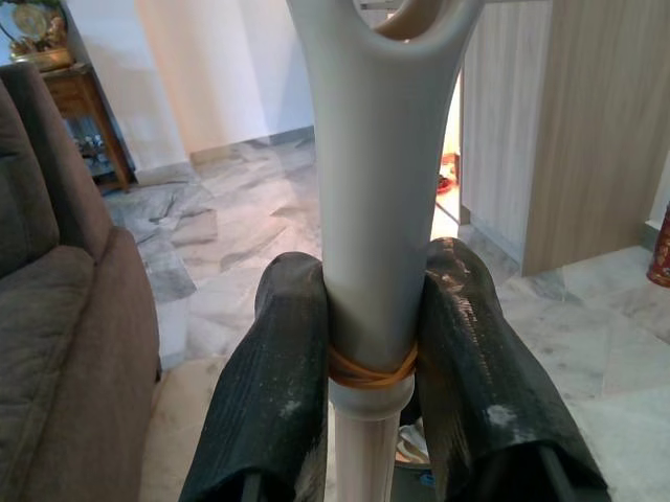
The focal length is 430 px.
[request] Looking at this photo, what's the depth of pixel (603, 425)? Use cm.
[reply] roughly 90.2 centimetres
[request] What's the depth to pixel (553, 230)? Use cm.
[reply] roughly 127.9 centimetres
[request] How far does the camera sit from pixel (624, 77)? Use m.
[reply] roughly 1.072 metres
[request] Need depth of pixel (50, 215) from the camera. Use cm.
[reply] roughly 83.7 centimetres
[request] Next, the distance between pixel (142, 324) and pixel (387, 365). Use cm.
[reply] roughly 100.8 centimetres
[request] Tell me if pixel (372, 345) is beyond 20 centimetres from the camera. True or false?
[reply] false
